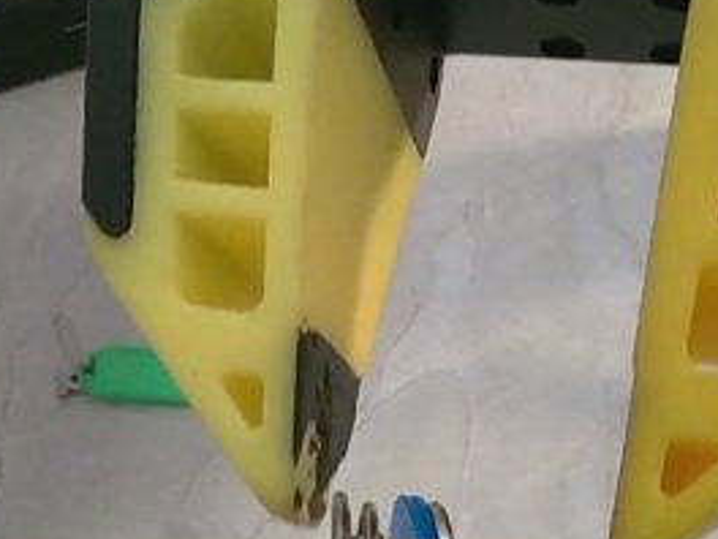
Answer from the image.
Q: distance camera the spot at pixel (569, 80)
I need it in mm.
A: It's 478 millimetres away.
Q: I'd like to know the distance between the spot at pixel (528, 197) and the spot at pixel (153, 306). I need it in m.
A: The distance is about 0.323 metres.
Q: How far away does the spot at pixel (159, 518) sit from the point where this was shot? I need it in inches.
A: It's 12.5 inches away.
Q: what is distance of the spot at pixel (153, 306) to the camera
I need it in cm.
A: Depth: 11.3 centimetres.
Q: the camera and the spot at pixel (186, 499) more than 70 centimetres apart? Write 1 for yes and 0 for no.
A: 0
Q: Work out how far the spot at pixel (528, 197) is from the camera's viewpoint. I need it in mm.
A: The depth is 422 millimetres.
